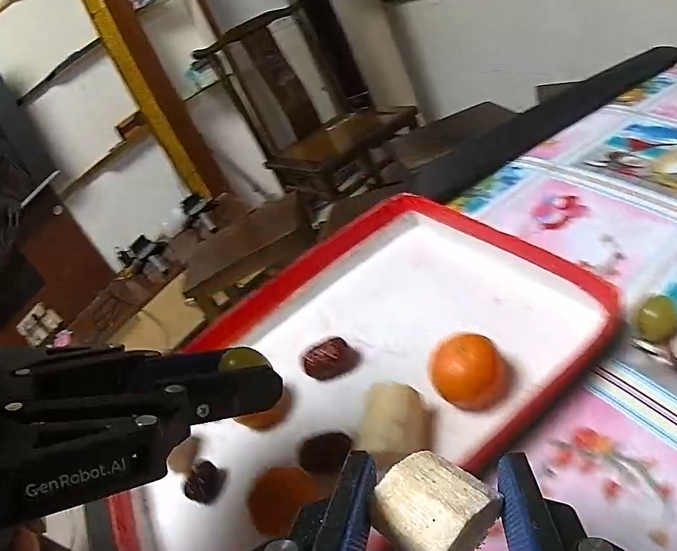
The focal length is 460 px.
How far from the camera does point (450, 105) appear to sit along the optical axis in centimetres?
199.2

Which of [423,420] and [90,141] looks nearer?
[423,420]

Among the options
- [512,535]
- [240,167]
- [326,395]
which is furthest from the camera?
[240,167]

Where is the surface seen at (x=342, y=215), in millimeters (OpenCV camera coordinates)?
(8, -141, 1068)

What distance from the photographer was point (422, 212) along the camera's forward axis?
0.347 metres

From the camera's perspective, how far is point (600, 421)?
17.9 centimetres

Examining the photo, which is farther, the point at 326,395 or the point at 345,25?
the point at 345,25

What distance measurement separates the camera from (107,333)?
1596mm

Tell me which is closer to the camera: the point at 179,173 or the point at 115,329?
the point at 115,329

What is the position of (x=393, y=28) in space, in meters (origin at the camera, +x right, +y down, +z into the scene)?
(0.195, -1.154, 1.887)

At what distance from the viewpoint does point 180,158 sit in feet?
6.165

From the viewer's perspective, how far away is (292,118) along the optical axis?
1.662m

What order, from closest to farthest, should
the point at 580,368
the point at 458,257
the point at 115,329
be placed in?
the point at 580,368, the point at 458,257, the point at 115,329

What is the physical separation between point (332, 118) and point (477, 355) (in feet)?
5.684

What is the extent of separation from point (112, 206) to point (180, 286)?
585 mm

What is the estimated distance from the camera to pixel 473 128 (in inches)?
46.20

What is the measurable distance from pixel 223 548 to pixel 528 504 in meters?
0.195

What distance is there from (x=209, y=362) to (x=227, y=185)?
6.337ft

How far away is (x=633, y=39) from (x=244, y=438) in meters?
1.478

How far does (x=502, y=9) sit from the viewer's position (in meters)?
1.402

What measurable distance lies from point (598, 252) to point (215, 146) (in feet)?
6.395

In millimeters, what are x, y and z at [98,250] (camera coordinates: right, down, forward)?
(-1111, -151, 1885)

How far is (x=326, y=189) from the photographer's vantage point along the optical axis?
4.708 feet
